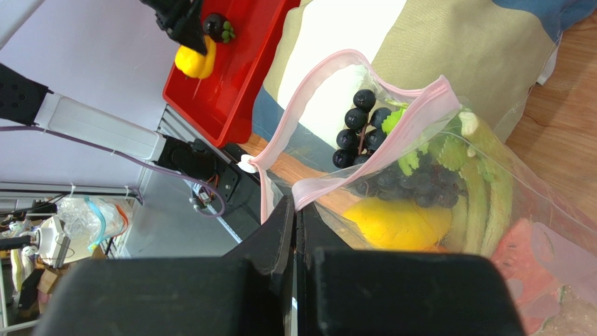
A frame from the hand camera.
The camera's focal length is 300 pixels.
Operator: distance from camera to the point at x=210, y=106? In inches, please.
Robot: about 29.4 inches
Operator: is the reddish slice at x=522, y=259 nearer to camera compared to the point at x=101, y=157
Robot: yes
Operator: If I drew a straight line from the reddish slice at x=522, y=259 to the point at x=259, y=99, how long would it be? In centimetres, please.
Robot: about 42.0 centimetres
